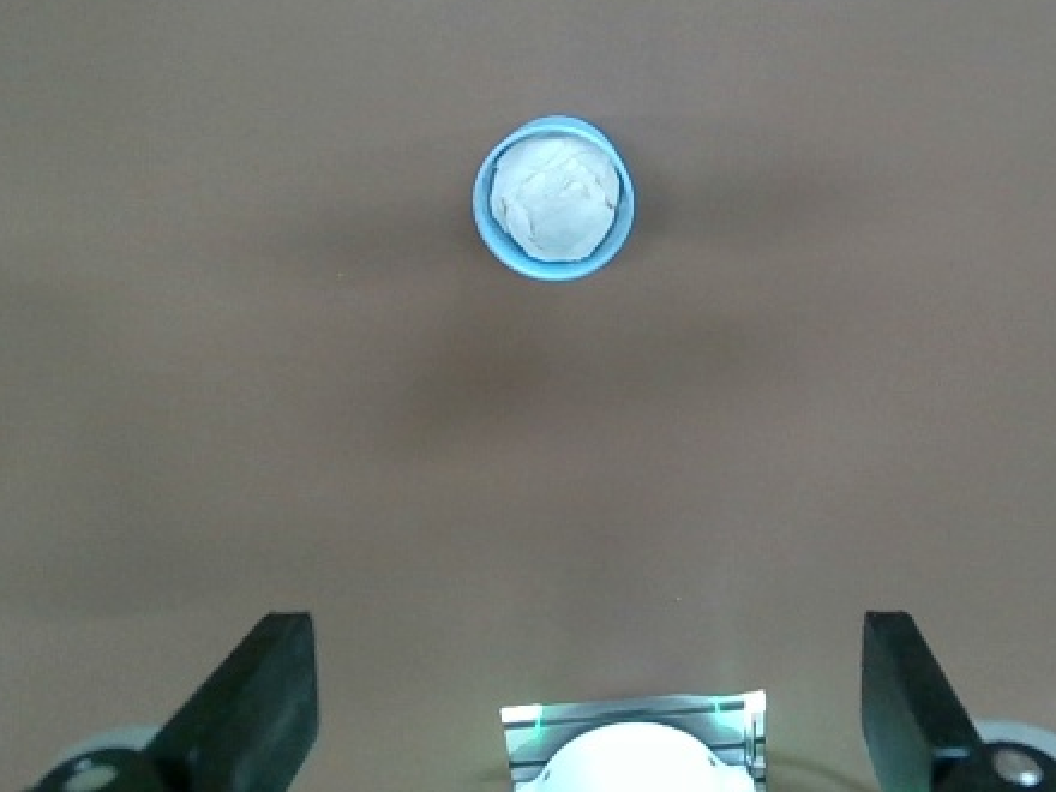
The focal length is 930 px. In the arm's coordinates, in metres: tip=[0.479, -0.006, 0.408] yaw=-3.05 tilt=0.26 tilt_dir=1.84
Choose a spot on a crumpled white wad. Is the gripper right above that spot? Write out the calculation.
Crumpled white wad: pixel (553, 202)
Spot straight below the gripper: (598, 175)
Error right in the picture ≈ -0.024 m
Error up in the picture ≈ -0.015 m
Picture right, in the arm's axes = (cos(yaw), sin(yaw)) = (cos(-3.05), sin(-3.05)) = (-0.996, -0.091)
Picture up, in the arm's axes = (-sin(yaw), cos(yaw)) = (0.091, -0.996)
Move = error right × picture right + error up × picture up = -0.024 × (-0.996, -0.091) + (-0.015) × (0.091, -0.996) = (0.023, 0.017) m
Goal = tip + move = (0.479, -0.006) + (0.023, 0.017) = (0.502, 0.011) m
Length of the move = √(0.023² + 0.017²) = 0.029 m
Lined up (within 0.02 m)? 0.029 ≥ 0.02, so no
